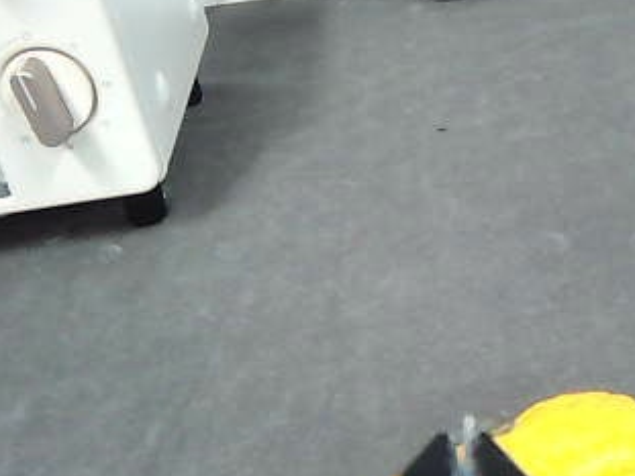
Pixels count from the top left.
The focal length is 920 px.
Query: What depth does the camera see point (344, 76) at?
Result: About 585 mm from the camera.
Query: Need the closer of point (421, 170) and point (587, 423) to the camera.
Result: Point (587, 423) is closer.
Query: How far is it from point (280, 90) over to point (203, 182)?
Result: Just about 118 mm.
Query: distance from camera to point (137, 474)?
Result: Roughly 310 mm from the viewpoint.
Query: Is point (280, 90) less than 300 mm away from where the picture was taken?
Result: No
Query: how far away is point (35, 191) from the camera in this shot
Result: Looks like 426 mm.
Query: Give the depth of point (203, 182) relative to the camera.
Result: 486 mm or so.
